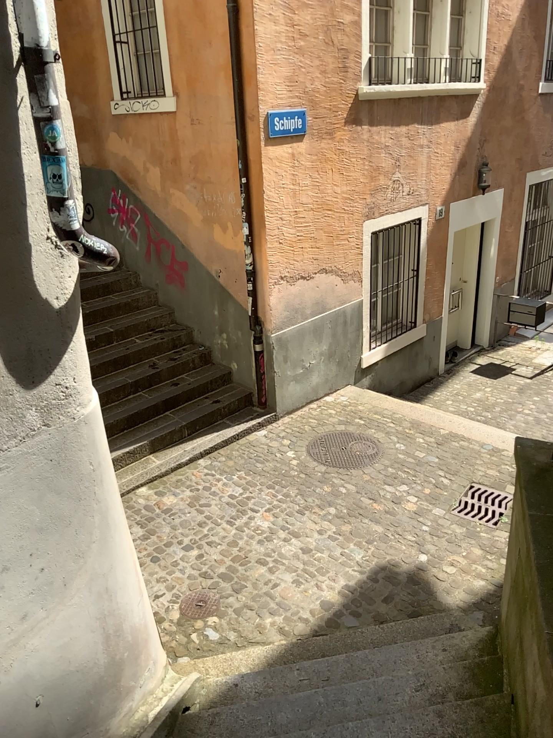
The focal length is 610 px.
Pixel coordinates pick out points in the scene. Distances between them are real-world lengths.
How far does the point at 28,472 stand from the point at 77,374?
346 millimetres

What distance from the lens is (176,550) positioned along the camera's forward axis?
4.50 m

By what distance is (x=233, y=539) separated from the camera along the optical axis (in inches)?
183

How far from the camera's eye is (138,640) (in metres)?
2.60

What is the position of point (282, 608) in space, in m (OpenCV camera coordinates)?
(0.03, 1.53, 3.88)

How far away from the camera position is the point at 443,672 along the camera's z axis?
2910 millimetres

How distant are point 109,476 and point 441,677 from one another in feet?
6.03

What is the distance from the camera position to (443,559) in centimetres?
436

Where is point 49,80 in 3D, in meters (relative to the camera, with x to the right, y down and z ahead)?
(-0.58, -0.73, 1.55)

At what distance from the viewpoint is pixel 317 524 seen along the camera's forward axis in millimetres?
4863

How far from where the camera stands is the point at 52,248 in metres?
1.75

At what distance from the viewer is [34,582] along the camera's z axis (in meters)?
1.95

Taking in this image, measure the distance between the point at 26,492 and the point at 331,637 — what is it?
228 cm

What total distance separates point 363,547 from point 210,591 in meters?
1.19

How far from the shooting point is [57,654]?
82.1 inches

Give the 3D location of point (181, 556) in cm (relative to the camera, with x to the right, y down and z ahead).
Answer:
(-70, 137, 443)

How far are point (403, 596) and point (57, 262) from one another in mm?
3122

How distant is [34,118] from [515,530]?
2512mm
